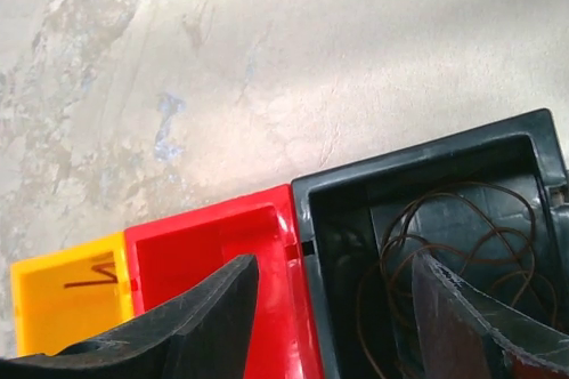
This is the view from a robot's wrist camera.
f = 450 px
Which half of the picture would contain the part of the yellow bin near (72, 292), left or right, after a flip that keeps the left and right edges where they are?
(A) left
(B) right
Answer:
(A)
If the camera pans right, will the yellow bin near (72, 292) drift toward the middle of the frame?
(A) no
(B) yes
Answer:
(A)
